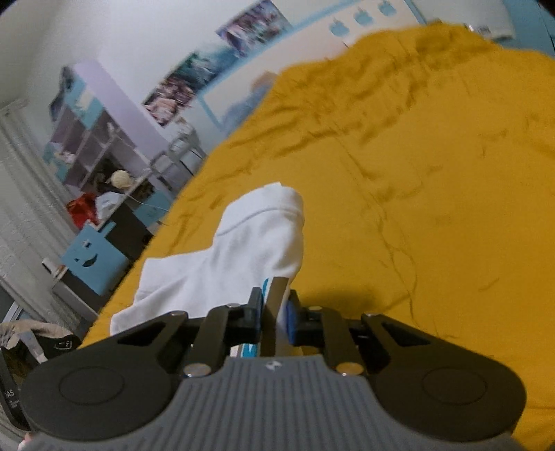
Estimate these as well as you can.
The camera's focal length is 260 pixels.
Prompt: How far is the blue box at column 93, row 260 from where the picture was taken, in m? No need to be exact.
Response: 1.5

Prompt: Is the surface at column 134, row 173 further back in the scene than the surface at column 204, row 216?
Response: yes

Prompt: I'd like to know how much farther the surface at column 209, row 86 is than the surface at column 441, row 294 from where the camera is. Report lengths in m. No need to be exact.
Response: 1.4

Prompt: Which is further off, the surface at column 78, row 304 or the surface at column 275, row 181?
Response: surface at column 78, row 304

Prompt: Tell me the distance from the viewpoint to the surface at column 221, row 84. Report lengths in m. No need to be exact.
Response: 1.5

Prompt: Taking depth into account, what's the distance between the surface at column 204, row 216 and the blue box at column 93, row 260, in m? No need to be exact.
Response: 1.3

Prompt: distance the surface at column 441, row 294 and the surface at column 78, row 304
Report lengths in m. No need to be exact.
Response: 2.5

